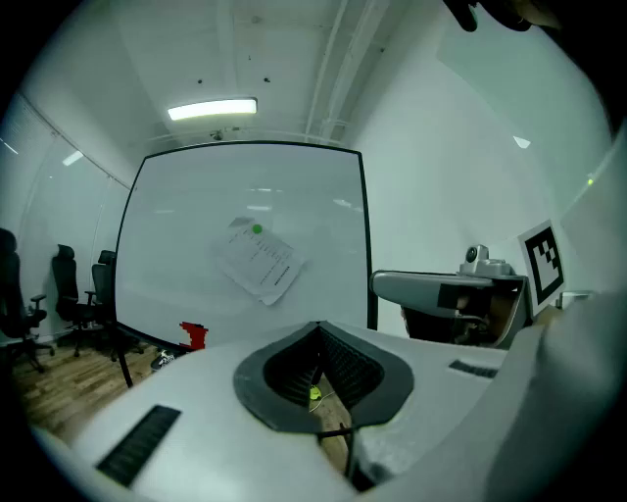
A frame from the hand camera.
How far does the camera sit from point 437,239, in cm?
77.0 cm
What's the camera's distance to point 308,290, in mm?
497 mm
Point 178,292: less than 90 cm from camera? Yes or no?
yes
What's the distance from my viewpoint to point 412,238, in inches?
38.0 in
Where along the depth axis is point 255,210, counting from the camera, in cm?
51.4 cm
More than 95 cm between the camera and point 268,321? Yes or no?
no
